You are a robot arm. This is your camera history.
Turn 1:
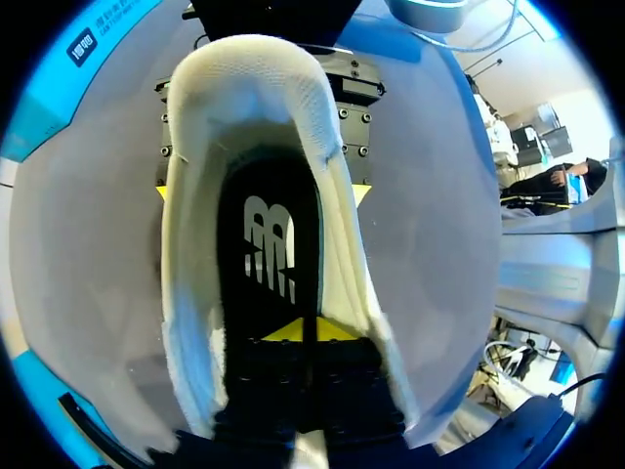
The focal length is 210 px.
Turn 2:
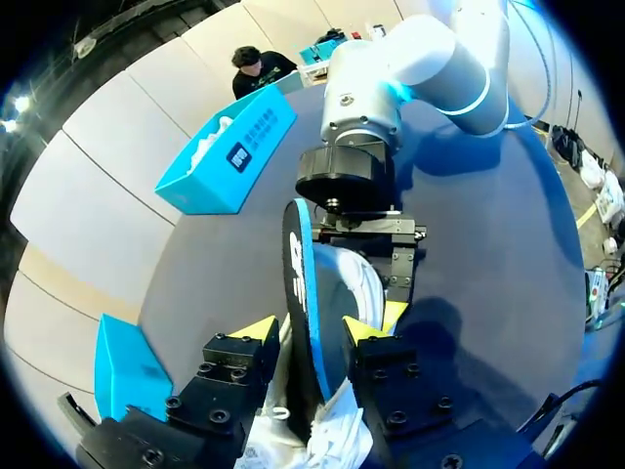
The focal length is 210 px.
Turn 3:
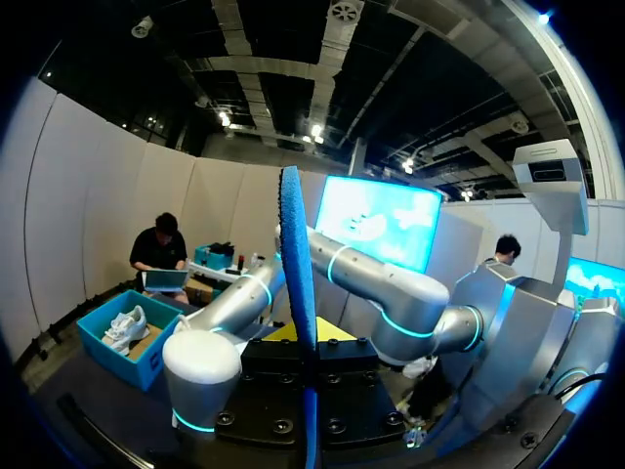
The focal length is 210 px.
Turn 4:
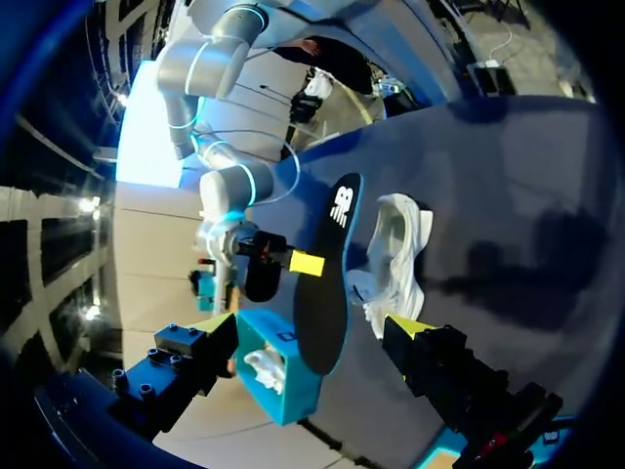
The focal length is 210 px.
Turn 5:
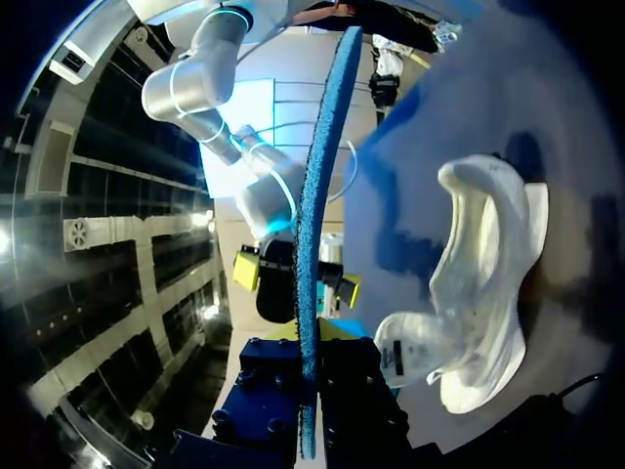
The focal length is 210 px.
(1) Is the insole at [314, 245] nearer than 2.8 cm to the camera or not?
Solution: no
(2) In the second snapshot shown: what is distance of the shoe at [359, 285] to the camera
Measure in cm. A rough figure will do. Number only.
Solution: 14
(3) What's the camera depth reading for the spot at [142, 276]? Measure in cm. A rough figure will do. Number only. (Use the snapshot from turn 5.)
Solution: 323
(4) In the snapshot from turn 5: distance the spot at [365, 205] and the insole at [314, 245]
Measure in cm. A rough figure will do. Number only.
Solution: 65
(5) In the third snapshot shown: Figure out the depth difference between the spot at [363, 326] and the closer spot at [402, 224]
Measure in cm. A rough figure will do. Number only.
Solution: 72
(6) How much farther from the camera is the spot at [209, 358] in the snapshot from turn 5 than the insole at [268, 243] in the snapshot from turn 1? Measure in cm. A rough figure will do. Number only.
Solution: 497
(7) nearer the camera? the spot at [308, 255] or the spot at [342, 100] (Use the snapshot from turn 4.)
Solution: spot at [308, 255]
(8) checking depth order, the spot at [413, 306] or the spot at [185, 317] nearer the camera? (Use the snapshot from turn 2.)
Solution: spot at [413, 306]
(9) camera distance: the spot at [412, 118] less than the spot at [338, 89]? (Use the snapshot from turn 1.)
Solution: no
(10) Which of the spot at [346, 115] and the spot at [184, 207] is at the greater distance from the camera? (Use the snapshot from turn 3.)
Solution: spot at [346, 115]
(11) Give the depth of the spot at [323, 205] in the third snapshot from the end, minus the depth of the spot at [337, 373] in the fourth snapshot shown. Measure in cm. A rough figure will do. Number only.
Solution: 140
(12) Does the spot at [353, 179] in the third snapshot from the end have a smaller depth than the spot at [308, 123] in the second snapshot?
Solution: no
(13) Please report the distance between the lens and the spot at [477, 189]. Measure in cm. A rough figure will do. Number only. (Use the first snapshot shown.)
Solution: 20
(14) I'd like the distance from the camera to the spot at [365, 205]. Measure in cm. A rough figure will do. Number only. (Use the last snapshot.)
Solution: 68
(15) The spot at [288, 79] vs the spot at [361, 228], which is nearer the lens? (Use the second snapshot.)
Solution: spot at [361, 228]
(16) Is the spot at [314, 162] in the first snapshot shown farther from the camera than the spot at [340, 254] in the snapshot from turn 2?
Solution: no
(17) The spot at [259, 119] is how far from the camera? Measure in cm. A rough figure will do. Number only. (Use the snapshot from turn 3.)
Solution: 520
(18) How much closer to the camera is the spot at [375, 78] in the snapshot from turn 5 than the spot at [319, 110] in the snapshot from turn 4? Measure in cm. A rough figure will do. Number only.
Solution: 38
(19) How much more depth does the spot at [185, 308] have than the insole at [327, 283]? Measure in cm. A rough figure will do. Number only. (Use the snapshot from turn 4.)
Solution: 188
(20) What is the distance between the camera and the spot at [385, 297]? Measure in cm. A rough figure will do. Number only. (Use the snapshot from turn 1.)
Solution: 17
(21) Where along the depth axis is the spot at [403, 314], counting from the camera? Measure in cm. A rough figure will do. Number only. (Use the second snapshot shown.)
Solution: 20
